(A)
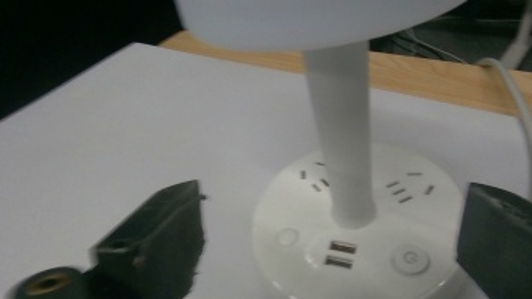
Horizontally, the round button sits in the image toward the right.
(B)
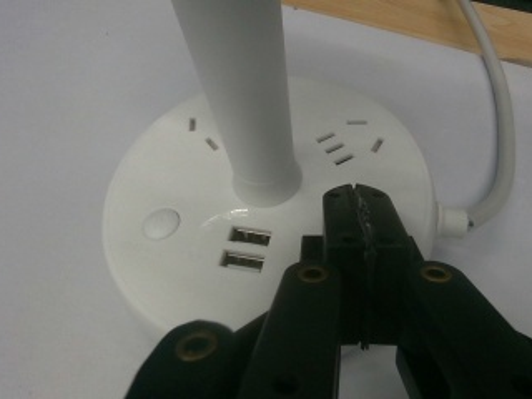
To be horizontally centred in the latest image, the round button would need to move right.
